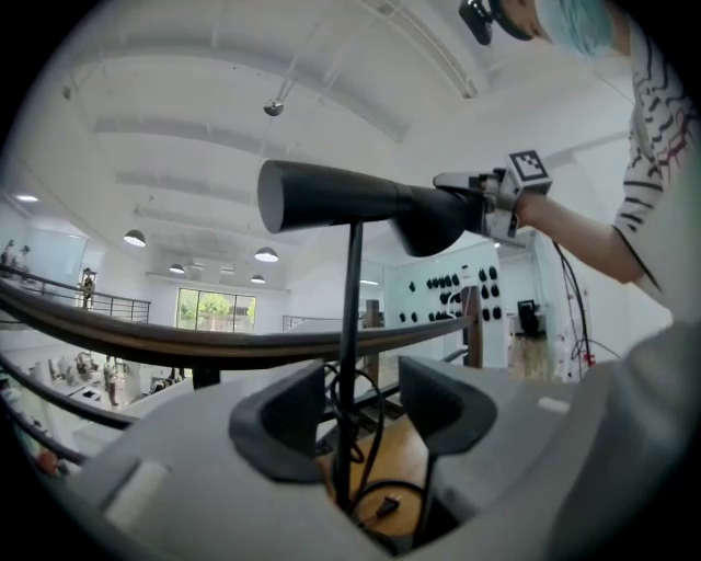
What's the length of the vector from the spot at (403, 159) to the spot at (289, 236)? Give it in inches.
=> about 154.3 inches
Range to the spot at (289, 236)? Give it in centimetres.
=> about 488.3 centimetres
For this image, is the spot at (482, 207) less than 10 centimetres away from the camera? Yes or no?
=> no
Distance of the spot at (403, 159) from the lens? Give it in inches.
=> about 88.7 inches
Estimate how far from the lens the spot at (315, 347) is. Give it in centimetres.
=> about 39.1 centimetres
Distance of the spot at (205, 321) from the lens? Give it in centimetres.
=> about 454.7 centimetres
